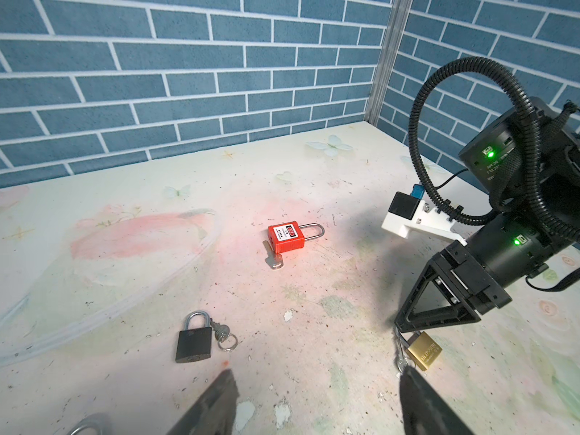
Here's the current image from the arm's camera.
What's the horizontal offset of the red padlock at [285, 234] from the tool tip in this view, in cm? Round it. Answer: Estimate: 4 centimetres left.
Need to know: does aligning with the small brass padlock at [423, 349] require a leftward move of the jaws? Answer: no
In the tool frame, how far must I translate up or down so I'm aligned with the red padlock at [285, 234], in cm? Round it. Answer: Move 7 centimetres down.
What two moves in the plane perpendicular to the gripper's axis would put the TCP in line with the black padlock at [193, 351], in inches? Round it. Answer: It's 5 inches left and 5 inches down.
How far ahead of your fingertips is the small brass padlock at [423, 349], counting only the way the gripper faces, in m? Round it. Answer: That'd be 0.13 metres.
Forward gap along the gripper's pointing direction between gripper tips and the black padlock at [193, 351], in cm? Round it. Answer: Approximately 11 centimetres.
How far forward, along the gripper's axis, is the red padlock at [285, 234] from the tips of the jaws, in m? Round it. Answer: Approx. 0.26 metres.
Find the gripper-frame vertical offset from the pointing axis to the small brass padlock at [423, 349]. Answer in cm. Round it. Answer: It's 14 centimetres down in the gripper's frame.
